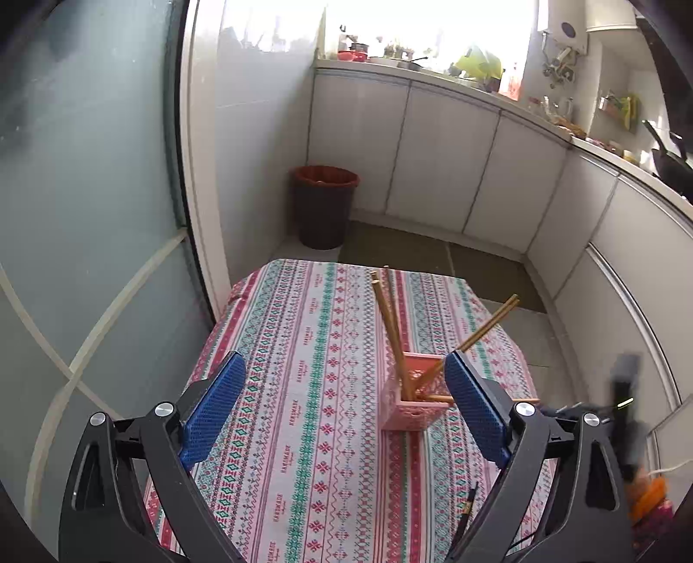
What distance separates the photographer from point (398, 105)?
2.961 feet

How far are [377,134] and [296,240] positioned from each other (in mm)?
582

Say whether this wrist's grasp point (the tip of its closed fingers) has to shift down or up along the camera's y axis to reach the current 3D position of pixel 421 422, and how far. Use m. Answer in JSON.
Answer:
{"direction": "down", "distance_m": 0.151}

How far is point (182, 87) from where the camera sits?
0.21 m

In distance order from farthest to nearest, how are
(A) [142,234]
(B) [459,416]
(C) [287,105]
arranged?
(C) [287,105] → (B) [459,416] → (A) [142,234]

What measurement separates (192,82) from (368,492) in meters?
0.56

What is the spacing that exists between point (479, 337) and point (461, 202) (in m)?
1.01

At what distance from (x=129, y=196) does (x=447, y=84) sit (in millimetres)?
1120

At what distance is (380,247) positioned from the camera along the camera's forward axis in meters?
1.18

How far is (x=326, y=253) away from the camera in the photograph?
3.598 feet

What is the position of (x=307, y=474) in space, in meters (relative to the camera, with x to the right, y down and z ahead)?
(-0.049, 0.243, 0.274)

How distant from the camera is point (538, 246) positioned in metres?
1.08

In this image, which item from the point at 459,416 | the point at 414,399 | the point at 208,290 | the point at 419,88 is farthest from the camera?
the point at 419,88

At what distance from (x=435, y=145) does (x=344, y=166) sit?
416 mm

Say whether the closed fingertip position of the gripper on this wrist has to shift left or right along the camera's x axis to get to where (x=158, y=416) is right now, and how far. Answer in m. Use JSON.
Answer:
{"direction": "left", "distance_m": 0.061}

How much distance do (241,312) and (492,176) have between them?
113.6 cm

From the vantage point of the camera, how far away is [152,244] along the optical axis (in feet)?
0.89

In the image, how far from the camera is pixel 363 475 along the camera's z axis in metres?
0.28

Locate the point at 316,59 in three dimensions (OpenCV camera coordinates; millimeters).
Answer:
(-123, -917, 800)

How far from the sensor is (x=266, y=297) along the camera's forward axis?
0.51m

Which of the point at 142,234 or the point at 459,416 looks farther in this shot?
the point at 459,416

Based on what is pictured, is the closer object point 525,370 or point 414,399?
point 414,399

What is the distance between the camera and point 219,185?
0.54 metres

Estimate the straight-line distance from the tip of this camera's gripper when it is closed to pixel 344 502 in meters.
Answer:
0.27

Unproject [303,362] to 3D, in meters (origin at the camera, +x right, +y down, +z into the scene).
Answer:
(-0.068, 0.126, 0.408)

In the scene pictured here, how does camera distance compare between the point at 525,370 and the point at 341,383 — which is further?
the point at 525,370

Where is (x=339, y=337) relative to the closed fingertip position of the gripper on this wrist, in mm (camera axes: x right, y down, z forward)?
(-11, 59, 325)
